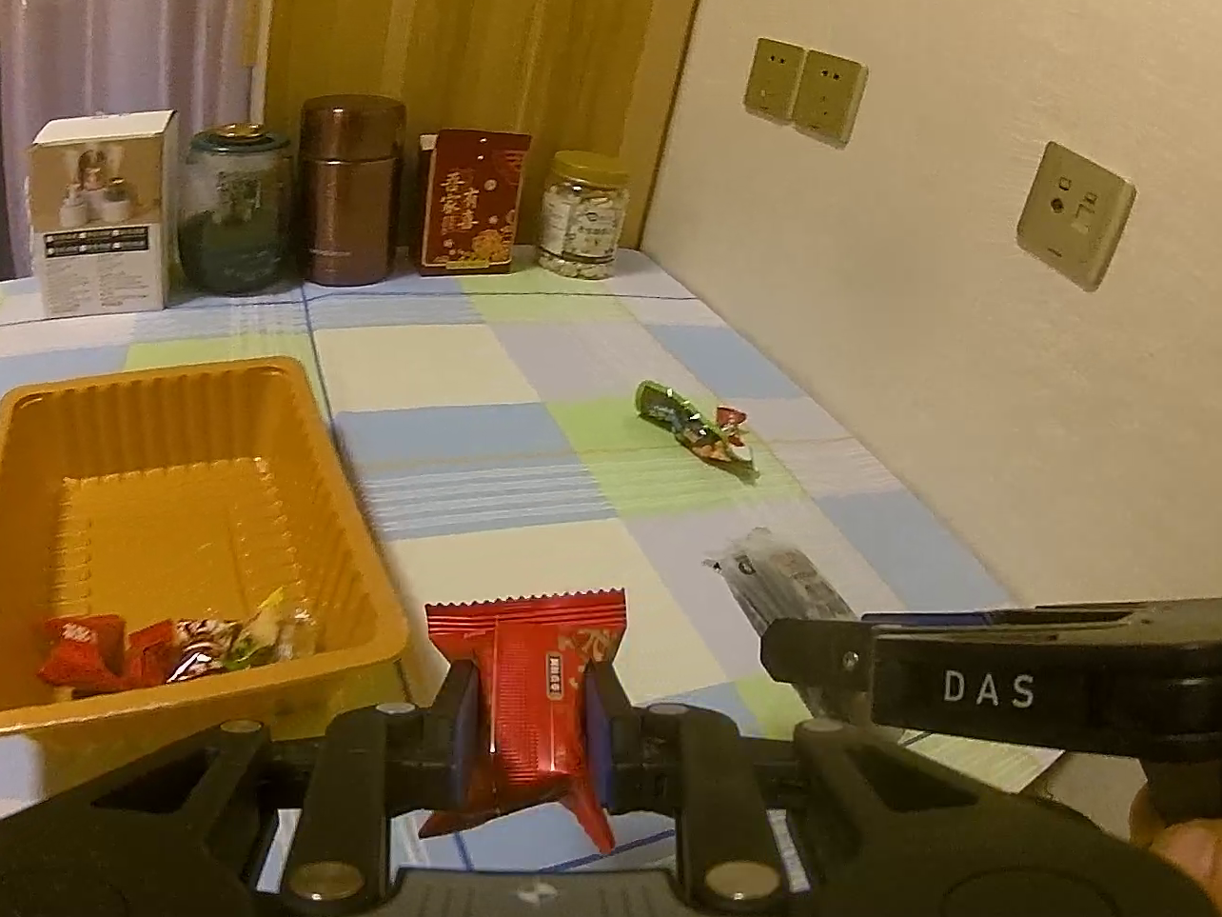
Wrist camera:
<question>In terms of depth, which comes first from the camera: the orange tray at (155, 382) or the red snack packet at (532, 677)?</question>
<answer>the red snack packet</answer>
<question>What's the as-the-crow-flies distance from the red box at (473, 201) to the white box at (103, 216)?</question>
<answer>38.2 cm</answer>
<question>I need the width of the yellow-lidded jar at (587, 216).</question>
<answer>9.6 cm</answer>
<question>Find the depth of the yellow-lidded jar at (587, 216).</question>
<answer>76.3 cm</answer>
